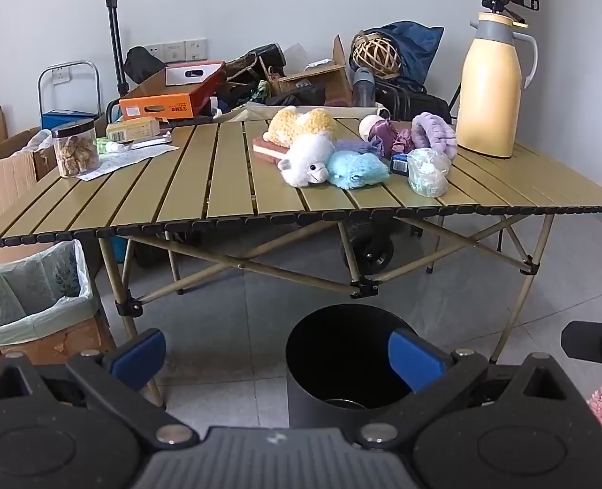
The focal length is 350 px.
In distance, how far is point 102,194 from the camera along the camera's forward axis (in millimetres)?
458

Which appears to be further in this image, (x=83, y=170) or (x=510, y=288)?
(x=510, y=288)

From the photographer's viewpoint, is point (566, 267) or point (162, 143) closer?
point (162, 143)

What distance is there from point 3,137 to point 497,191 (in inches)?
71.17

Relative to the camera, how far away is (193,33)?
1.16 metres

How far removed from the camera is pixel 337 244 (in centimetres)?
129.7

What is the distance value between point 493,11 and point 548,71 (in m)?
1.44

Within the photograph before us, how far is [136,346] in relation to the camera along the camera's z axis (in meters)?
0.10

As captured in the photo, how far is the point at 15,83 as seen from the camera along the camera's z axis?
1037 mm

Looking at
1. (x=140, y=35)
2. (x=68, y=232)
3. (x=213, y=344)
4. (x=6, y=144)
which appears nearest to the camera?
(x=68, y=232)

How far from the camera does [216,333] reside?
0.90 meters

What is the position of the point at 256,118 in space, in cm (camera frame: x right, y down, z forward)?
(-11.3, -33.0, 87.7)

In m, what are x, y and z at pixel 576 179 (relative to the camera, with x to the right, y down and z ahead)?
(0.616, -0.142, 0.592)

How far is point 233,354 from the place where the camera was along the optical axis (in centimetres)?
84.4

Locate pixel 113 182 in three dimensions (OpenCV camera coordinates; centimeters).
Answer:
(-30.0, -10.1, 50.2)

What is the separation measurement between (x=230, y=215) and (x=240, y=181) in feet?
0.35

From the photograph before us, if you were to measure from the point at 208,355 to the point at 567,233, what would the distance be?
173.4 cm

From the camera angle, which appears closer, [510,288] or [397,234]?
[510,288]

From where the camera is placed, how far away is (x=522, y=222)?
1494 millimetres

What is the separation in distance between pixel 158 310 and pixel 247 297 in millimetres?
272

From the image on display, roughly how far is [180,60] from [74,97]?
0.49 metres

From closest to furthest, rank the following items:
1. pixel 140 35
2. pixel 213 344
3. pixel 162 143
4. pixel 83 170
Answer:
pixel 83 170 < pixel 162 143 < pixel 213 344 < pixel 140 35

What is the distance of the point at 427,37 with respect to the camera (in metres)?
1.15
